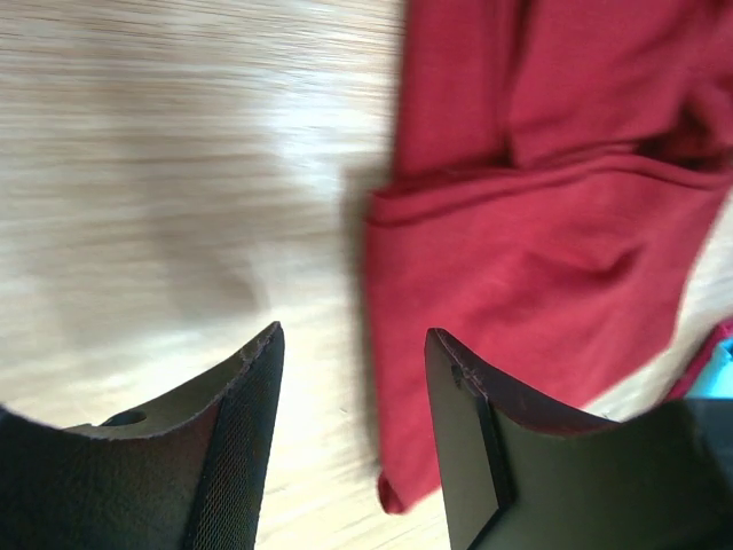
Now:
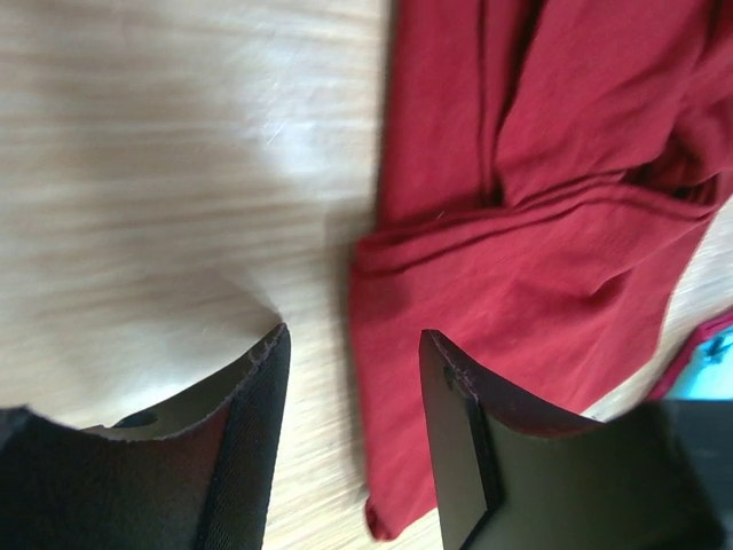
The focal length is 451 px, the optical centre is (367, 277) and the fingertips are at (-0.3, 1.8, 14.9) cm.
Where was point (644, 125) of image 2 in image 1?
[652, 94]
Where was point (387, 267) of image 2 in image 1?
[401, 218]
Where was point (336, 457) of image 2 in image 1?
[350, 425]
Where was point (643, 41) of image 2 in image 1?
[649, 8]
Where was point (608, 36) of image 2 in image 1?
[614, 0]
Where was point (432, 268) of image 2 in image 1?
[445, 225]
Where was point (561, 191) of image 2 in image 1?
[572, 157]
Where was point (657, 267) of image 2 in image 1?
[671, 248]
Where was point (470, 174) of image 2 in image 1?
[480, 135]
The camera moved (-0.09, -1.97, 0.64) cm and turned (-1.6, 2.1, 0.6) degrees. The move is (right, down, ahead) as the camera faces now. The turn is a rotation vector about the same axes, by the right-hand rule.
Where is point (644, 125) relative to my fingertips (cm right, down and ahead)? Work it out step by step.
Match in image 1: (652, 94)
Lens distortion: small
Corrected for the turn = (652, 94) rotated by (1.6, -2.1, -0.6) degrees = (631, 81)
Disparity in y = 81 - 125 = -44 px
Pixels from centre = 81 - 277 = -196 px
Depth = (focal length * move down - pixels from centre * move ahead) / disparity = (451 * (-1.97) - (-196) * 0.64) / (-44) = (-888.47 - (-125.44)) / (-44) = -763.03 / (-44) = 17.3 cm
Right of the camera ~ 10.8 cm
Down from the camera ~ -5.9 cm
From the fingertips = (right, down, depth) - fingertips = (10.8, -5.9, 17.3) - (-0.3, 1.8, 14.9) = (11.1, -7.7, 2.4) cm
Would the fingertips close on that exact spot? no
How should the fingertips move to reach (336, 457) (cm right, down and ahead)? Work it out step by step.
Match in image 1: (350, 425)
Lens distortion: small
Corrected for the turn = (350, 425) rotated by (1.6, -2.1, -0.6) degrees = (335, 412)
Disparity in y = 412 - 457 = -45 px
Pixels from centre = 412 - 277 = 135 px
Depth = (focal length * move down - pixels from centre * move ahead) / disparity = (451 * (-1.97) - 135 * 0.64) / (-45) = (-888.47 - 86.4) / (-45) = -974.87 / (-45) = 21.7 cm
Right of the camera = (x - centre x) * depth / focal length = (336 - 367) * 21.7 / 451 = -1.5 cm
Down from the camera = (y - centre y) * depth / focal length = (457 - 277) * 21.7 / 451 = 8.7 cm
From the fingertips = (right, down, depth) - fingertips = (-1.5, 8.7, 21.7) - (-0.3, 1.8, 14.9) = (-1.2, 6.9, 6.8) cm
Would the fingertips close on that exact spot? no
